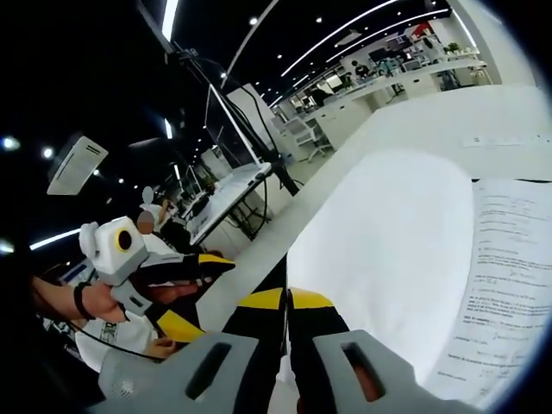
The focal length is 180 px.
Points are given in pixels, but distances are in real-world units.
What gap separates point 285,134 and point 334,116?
1217 millimetres

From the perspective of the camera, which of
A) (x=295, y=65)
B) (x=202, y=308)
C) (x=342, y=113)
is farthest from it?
(x=295, y=65)

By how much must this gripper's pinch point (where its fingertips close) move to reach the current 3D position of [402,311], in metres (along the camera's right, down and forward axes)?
(0.109, 0.034, 0.000)

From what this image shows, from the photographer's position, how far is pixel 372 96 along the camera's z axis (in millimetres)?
2287

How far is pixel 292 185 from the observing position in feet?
2.009

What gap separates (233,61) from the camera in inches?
103.37

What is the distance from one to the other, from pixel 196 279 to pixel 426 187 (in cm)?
36.3

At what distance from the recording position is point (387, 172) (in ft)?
1.078

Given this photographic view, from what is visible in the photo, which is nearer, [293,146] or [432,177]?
[432,177]

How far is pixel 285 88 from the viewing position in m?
4.470

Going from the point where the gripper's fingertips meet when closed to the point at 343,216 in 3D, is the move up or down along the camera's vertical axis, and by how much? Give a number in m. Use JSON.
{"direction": "up", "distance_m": 0.051}

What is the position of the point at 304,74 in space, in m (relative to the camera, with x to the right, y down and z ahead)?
(0.619, -4.038, 4.283)

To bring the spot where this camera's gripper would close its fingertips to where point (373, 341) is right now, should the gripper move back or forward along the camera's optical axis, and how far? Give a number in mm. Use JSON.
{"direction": "back", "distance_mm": 77}

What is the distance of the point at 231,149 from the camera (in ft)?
1.637

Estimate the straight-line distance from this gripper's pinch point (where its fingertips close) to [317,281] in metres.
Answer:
0.123

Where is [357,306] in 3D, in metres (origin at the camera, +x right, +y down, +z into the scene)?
(0.080, 0.103, 0.166)

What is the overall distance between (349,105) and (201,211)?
7.727 ft

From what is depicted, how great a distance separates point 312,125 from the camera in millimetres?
2911

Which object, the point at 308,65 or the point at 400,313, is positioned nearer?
the point at 400,313

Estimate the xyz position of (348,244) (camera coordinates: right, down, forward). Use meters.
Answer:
(0.097, 0.049, 0.254)

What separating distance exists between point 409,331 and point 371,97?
10.460 ft

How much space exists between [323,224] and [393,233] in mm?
144

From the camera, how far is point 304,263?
11.17 inches

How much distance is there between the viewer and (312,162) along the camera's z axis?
10.558ft

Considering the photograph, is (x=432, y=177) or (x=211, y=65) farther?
(x=211, y=65)

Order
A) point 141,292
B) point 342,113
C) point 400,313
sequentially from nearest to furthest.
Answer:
1. point 400,313
2. point 141,292
3. point 342,113

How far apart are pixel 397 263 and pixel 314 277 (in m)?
0.117
